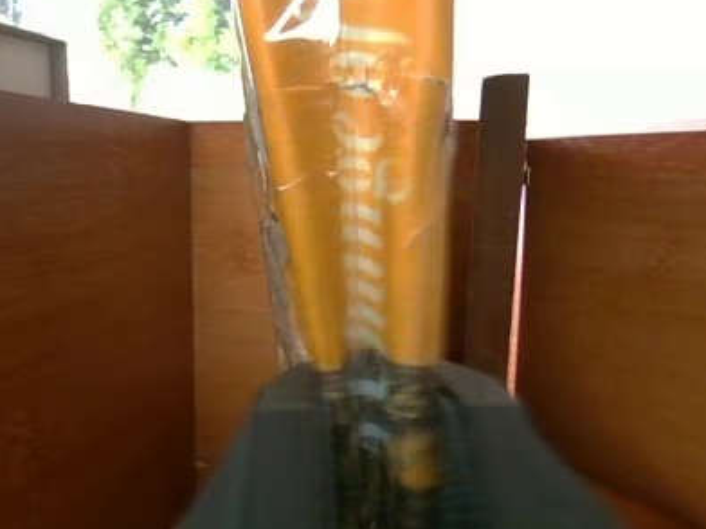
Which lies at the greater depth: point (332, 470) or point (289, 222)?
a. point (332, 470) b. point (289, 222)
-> b
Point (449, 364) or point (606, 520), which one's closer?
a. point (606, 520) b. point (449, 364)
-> a
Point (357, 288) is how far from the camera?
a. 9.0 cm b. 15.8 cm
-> a
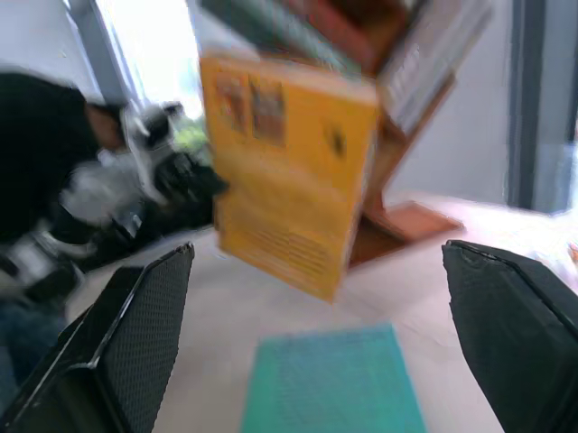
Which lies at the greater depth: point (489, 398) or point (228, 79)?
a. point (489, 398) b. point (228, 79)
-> b
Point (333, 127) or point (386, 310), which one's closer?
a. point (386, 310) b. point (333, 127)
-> b
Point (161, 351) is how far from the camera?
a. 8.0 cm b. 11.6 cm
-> a
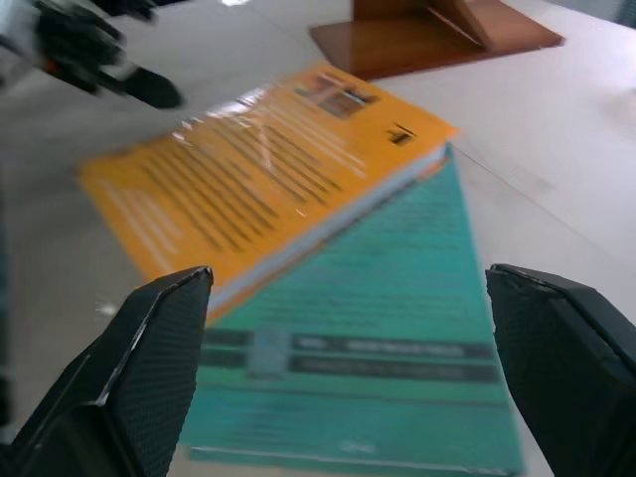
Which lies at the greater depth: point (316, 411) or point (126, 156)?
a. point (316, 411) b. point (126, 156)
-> b
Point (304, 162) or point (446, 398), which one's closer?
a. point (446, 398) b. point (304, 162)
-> a
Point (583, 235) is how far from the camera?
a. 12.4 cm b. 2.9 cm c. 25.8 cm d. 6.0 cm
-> c
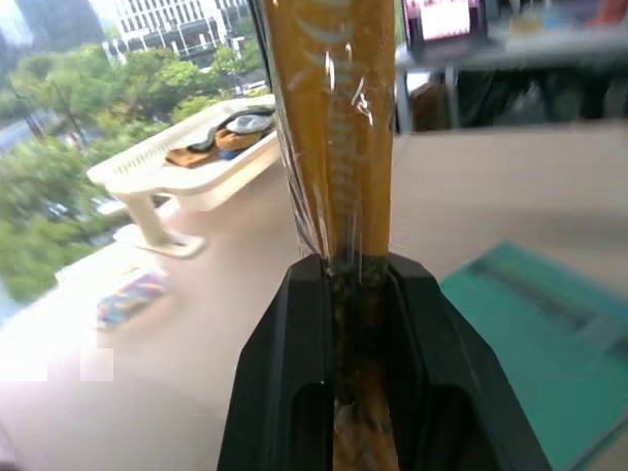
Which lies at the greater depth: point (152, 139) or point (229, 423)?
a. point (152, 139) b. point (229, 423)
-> a
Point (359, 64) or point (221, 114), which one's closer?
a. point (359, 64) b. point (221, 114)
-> a
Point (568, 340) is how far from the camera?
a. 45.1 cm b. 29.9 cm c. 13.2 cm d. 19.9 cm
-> b
